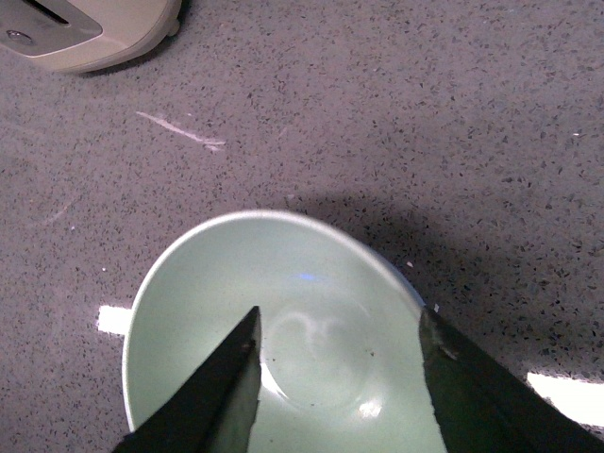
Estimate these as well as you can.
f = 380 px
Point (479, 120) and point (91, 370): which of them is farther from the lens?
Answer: Point (91, 370)
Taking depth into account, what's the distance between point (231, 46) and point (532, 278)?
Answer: About 22 cm
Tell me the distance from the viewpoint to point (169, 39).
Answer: About 28 cm
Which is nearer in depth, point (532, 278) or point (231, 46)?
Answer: Point (532, 278)
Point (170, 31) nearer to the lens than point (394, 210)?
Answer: No
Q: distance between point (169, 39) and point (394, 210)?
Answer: About 22 cm
